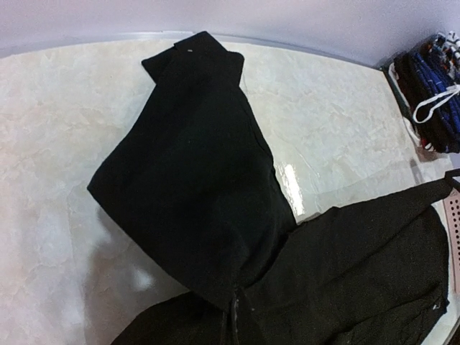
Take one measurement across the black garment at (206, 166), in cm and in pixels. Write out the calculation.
Physical span ≈ 20.1 cm
Opposite edges: (145, 106), (282, 241)
Span in pixels = √((282 - 145)² + (241 - 106)²) = 192 px
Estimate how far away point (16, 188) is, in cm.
17.4
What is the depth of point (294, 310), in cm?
22.7
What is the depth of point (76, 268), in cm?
17.9
